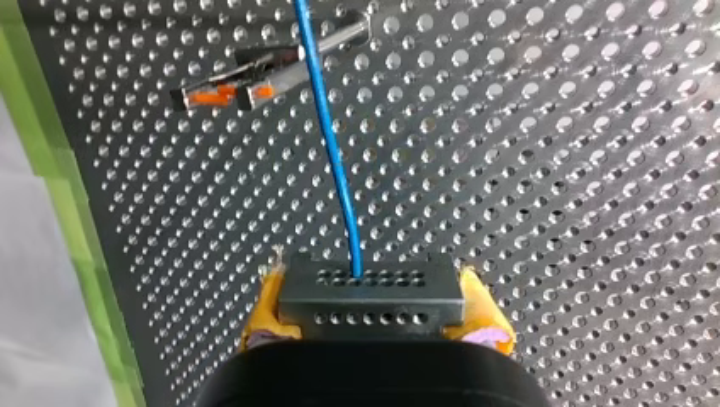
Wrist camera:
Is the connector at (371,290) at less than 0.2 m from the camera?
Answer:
yes
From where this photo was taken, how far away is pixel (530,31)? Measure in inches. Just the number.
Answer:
11.1
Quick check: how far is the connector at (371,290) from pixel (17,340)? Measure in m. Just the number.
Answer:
0.615
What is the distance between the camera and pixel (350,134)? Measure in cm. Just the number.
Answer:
34.0
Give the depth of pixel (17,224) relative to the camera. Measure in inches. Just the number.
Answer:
18.9
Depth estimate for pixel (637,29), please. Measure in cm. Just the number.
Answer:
26.8
